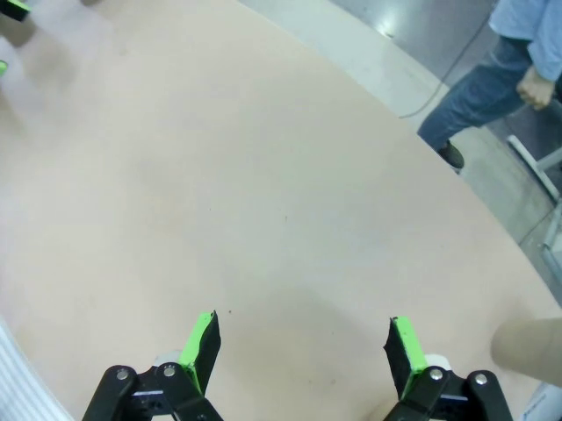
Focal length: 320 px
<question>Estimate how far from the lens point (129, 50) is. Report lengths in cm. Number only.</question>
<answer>38.3</answer>
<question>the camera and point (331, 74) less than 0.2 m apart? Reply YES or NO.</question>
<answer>NO</answer>
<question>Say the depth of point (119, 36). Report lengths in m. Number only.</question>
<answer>0.388</answer>
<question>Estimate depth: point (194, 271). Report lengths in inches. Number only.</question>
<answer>13.0</answer>
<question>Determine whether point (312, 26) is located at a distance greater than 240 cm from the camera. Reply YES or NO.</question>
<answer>NO</answer>
